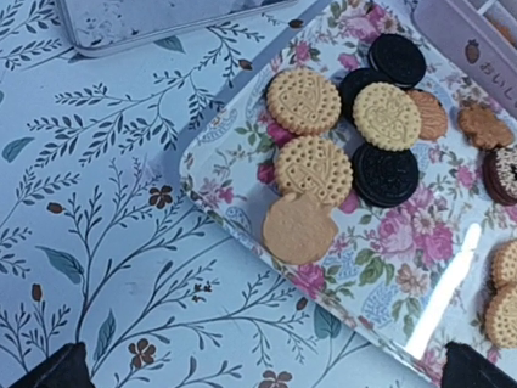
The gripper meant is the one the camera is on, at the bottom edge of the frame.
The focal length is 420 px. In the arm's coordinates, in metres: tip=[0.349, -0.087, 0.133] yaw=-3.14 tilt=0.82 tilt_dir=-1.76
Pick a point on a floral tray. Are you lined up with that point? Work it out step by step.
Floral tray: at (404, 271)
Going straight down, the gripper lands at: (218, 338)
Offset right in the picture: about 0.115 m
Offset up in the picture: about 0.038 m
Picture right, in the arm's axes = (cos(yaw), sin(yaw)) = (cos(-3.14), sin(-3.14)) = (-1.000, -0.002)
Picture up, in the arm's axes = (-sin(yaw), cos(yaw)) = (0.002, -1.000)
Move = offset right * picture right + offset up * picture up = 0.115 * (-1.000, -0.002) + 0.038 * (0.002, -1.000) = (-0.115, -0.038) m
New position = tip + move = (0.349, -0.087) + (-0.115, -0.038) = (0.234, -0.125) m
Distance to move = sqrt((-0.115)^2 + (-0.038)^2) = 0.121 m
Lined up (within 0.02 m)? 0.121 >= 0.02, so no
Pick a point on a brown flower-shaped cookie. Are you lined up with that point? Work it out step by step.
Brown flower-shaped cookie: at (484, 130)
Going straight down, the gripper lands at: (218, 338)
Offset right in the picture: about 0.194 m
Offset up in the picture: about 0.139 m
Picture right, in the arm's axes = (cos(yaw), sin(yaw)) = (cos(-3.14), sin(-3.14)) = (-1.000, -0.002)
Picture up, in the arm's axes = (-sin(yaw), cos(yaw)) = (0.002, -1.000)
Move = offset right * picture right + offset up * picture up = 0.194 * (-1.000, -0.002) + 0.139 * (0.002, -1.000) = (-0.194, -0.139) m
New position = tip + move = (0.349, -0.087) + (-0.194, -0.139) = (0.155, -0.226) m
Distance to move = sqrt((-0.194)^2 + (-0.139)^2) = 0.239 m
Lined up (within 0.02 m)? 0.239 >= 0.02, so no
